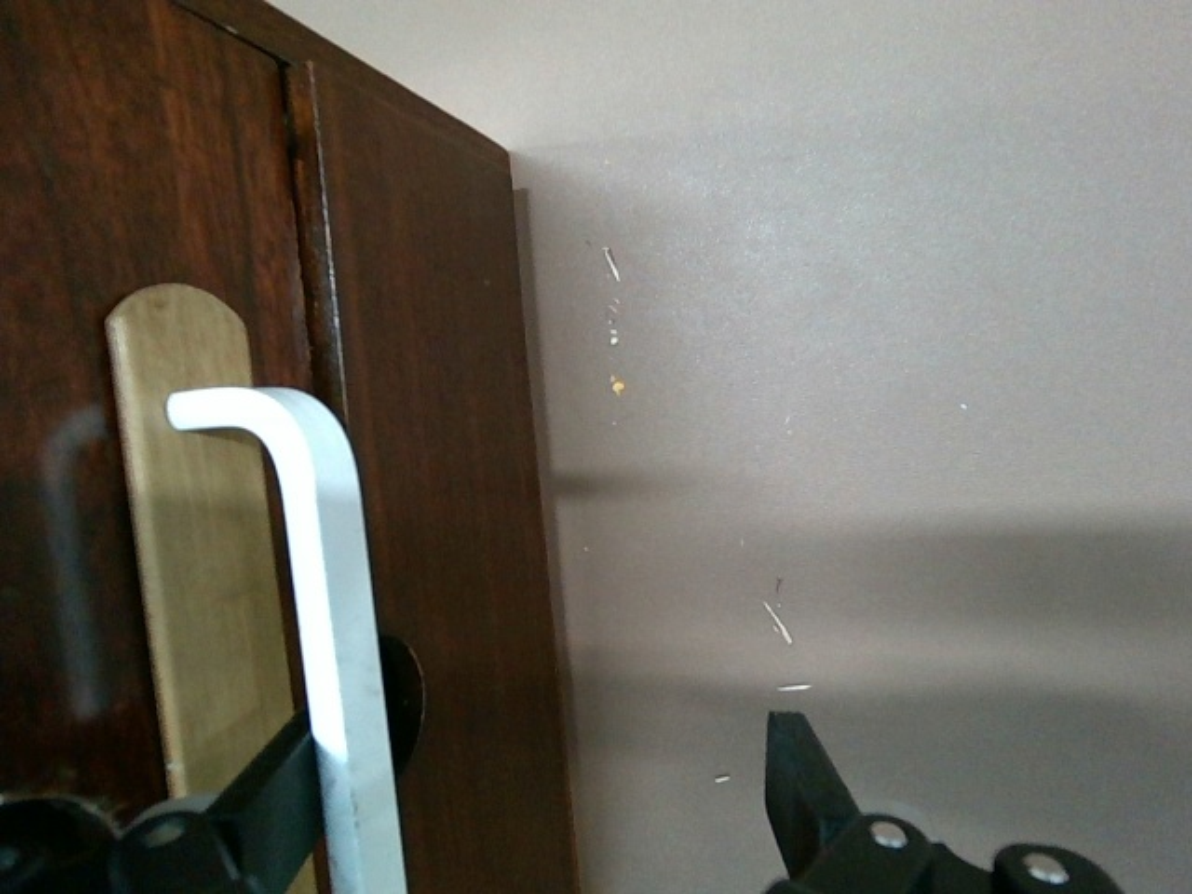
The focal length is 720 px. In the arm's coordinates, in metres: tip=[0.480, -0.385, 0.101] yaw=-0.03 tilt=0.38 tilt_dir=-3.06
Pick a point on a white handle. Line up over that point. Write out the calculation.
White handle: pixel (300, 433)
Spot straight below the gripper: (683, 585)
Offset right in the picture ≈ -0.029 m
Offset up in the picture ≈ 0.072 m
Picture right, in the arm's axes = (cos(yaw), sin(yaw)) = (cos(-0.03), sin(-0.03)) = (1.000, -0.030)
Picture up, in the arm's axes = (-sin(yaw), cos(yaw)) = (0.030, 1.000)
Move = offset right × picture right + offset up × picture up = -0.029 × (1.000, -0.030) + 0.072 × (0.030, 1.000) = (-0.027, 0.073) m
New position = tip + move = (0.480, -0.385) + (-0.027, 0.073) = (0.453, -0.312) m
Length of the move = √((-0.027)² + 0.073²) = 0.078 m
Lined up to begin with (within 0.02 m)? 0.078 ≥ 0.02, so no
